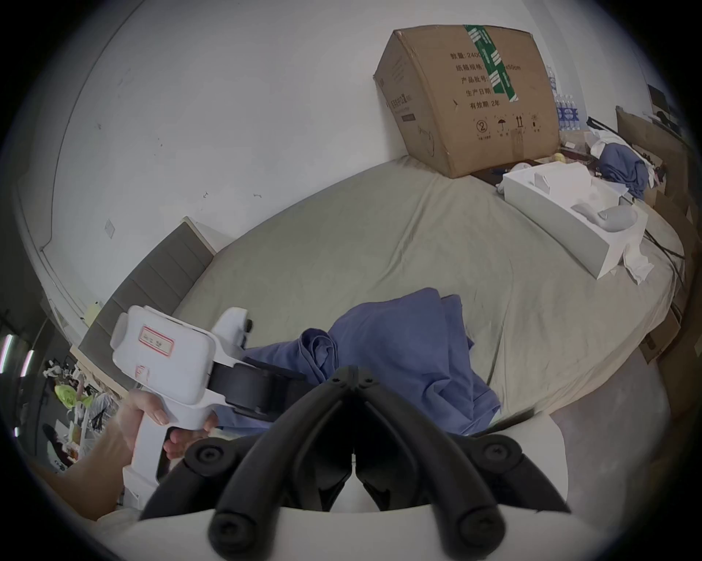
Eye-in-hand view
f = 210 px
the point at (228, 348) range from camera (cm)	15
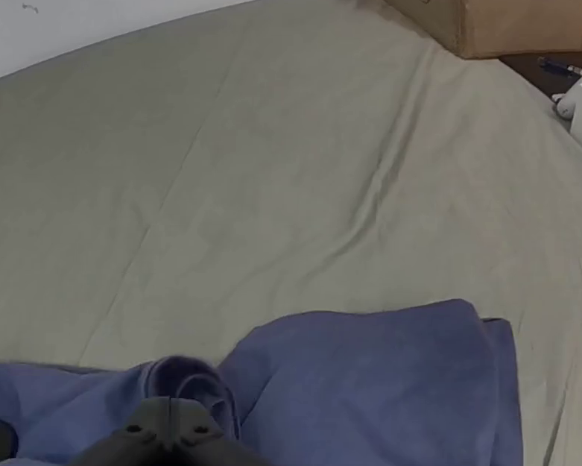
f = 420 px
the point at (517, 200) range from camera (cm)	38
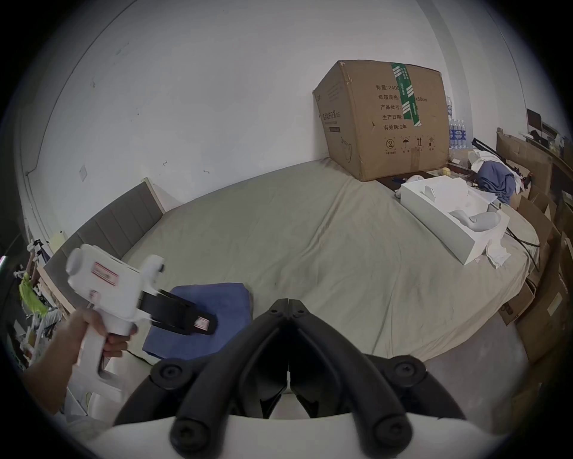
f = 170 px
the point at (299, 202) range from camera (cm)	62
